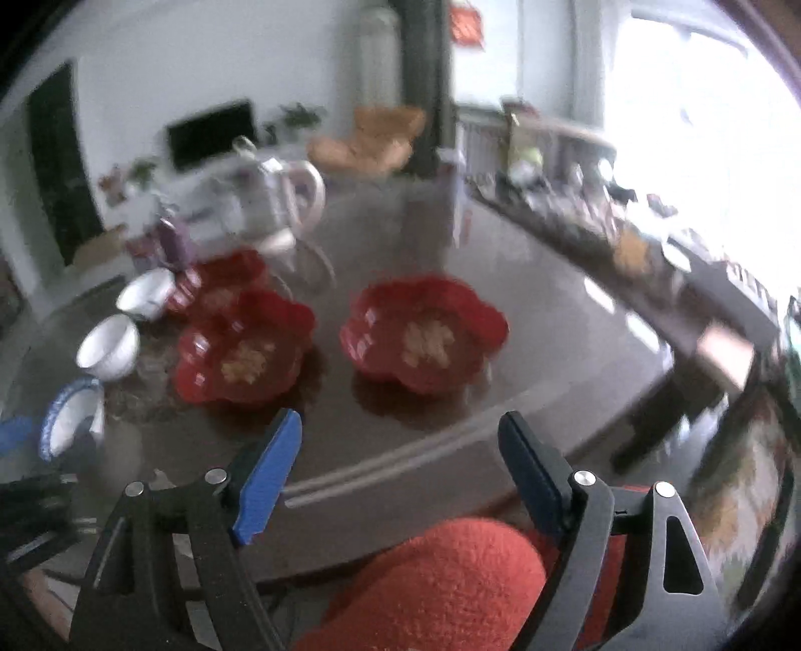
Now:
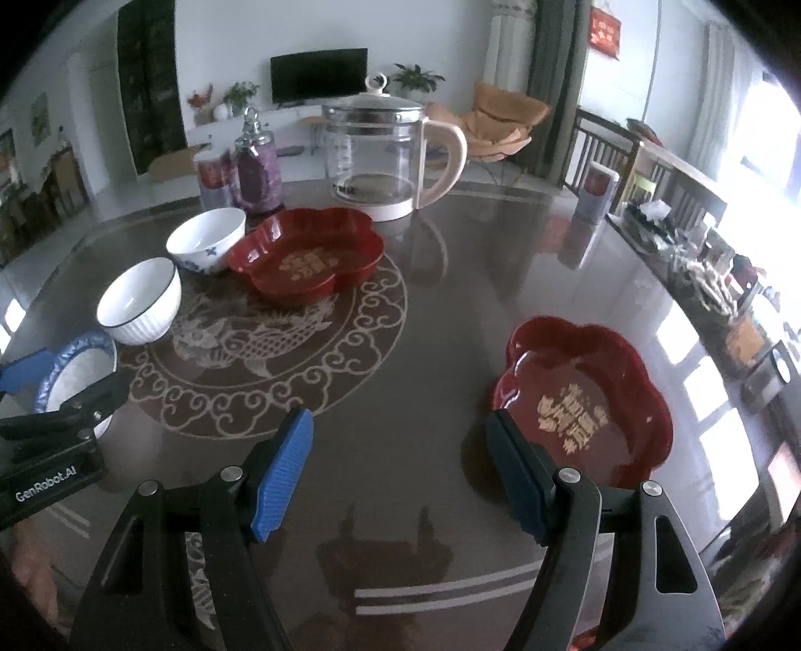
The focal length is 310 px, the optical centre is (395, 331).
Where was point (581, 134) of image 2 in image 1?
[462, 126]
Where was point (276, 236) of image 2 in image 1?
[196, 283]
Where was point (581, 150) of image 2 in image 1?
[465, 140]
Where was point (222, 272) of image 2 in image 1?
[163, 317]
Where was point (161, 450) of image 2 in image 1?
[144, 443]
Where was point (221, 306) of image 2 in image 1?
[166, 341]
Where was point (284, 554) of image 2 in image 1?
hidden
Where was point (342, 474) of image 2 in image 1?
[263, 416]
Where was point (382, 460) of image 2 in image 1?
[287, 401]
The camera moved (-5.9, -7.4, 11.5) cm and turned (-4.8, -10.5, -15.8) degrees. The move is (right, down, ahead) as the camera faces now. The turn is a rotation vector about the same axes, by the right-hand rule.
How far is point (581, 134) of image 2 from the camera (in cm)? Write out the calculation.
Same point in image 1: (462, 126)
Lens distortion: too large to triangulate
Depth ≈ 159.5 cm
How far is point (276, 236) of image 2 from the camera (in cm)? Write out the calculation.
Same point in image 1: (196, 283)
Lens distortion: too large to triangulate
Depth ≈ 36.8 cm
